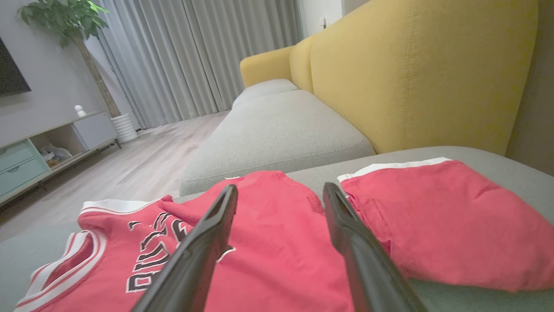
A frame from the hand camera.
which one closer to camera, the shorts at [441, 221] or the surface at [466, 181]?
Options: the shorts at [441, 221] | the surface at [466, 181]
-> the shorts at [441, 221]
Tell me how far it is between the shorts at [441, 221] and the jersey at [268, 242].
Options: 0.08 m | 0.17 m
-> 0.17 m
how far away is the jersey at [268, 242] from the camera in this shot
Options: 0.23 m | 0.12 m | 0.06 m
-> 0.23 m
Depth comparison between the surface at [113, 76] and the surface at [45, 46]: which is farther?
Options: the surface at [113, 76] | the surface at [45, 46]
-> the surface at [113, 76]
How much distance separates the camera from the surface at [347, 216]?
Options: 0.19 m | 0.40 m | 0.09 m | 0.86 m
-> 0.09 m
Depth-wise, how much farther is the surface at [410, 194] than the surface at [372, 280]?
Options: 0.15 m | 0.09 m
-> 0.15 m
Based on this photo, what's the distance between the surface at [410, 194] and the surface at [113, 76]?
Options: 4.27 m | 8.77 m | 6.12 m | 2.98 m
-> 4.27 m
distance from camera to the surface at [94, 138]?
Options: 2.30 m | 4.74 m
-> 2.30 m
